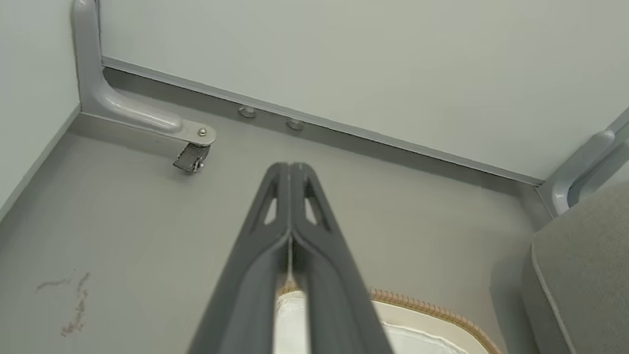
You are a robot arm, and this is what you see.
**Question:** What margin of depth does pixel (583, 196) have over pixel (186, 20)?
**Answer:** 27.0 centimetres

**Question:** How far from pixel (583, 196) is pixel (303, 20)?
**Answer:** 70.2 centimetres

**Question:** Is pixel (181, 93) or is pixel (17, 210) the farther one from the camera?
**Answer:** pixel (181, 93)

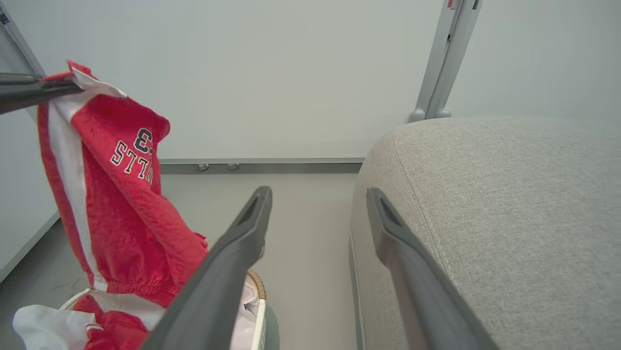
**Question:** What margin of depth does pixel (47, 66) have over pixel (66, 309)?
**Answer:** 22.3 centimetres

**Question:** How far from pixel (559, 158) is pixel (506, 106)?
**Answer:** 45.9 centimetres

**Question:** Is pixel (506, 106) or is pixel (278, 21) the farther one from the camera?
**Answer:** pixel (506, 106)

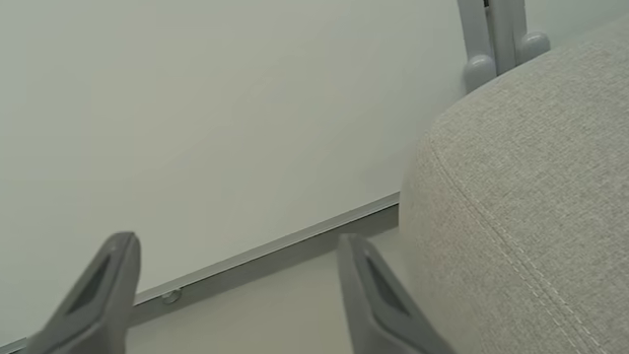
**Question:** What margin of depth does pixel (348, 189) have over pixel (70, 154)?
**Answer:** 12.1 centimetres

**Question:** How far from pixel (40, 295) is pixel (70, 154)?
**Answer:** 26.9 centimetres

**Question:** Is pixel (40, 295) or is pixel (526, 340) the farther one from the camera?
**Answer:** pixel (40, 295)

